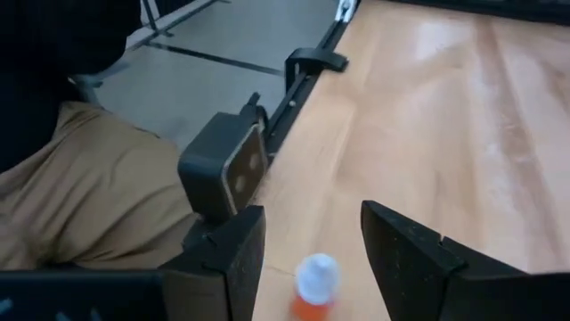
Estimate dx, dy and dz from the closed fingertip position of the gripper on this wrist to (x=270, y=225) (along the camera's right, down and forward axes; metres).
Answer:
(-0.020, 0.019, 0.063)

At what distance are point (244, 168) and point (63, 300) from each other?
118 millimetres

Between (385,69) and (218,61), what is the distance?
1719mm

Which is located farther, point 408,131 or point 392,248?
point 408,131

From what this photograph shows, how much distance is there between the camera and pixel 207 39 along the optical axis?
2067 mm

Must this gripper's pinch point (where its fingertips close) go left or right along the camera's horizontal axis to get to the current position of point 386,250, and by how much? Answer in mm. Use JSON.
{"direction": "right", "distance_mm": 19}

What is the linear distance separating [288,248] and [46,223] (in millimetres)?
422

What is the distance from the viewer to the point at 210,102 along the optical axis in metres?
1.550

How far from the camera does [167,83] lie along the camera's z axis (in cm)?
166.8

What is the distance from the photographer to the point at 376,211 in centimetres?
9.4

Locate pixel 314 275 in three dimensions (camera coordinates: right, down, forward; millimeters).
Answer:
(11, 44, 111)

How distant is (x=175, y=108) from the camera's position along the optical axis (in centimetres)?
150.4

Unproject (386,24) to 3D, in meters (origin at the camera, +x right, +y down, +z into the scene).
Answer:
(0.132, -0.181, 0.381)

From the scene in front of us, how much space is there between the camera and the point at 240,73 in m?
1.757

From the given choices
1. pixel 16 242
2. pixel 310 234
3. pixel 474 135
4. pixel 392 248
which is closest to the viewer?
pixel 392 248

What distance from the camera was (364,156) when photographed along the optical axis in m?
0.214

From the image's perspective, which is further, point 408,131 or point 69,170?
point 69,170

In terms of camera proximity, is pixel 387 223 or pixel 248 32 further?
pixel 248 32

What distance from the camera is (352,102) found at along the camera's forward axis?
260 mm

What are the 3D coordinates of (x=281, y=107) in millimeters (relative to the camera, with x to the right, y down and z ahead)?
(-4, -47, 253)

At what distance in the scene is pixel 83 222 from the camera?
0.429 meters

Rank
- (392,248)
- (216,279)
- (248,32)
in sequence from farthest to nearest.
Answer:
1. (248,32)
2. (392,248)
3. (216,279)

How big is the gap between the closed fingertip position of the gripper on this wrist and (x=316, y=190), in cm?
8.2

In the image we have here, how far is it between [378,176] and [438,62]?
194 mm

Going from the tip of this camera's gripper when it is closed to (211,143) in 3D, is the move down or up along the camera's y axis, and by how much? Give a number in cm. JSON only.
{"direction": "up", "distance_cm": 2.8}

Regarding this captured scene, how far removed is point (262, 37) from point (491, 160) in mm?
2120

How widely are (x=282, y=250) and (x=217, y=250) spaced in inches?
3.90
